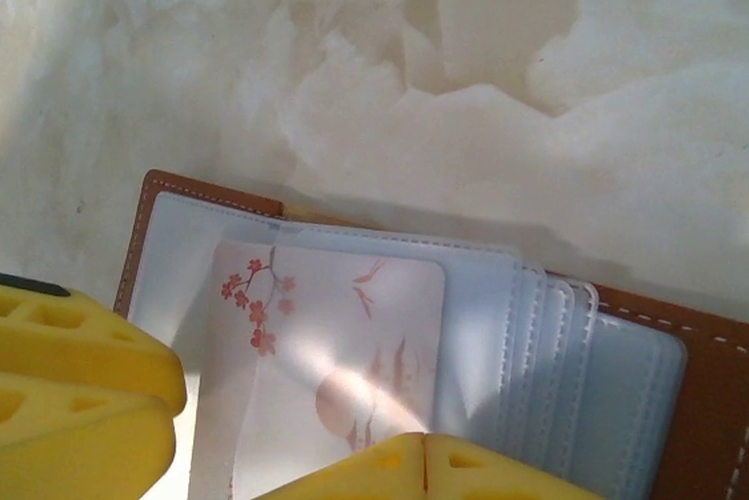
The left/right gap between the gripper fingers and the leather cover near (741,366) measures 5cm right.
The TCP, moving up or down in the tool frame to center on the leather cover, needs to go 3cm up.
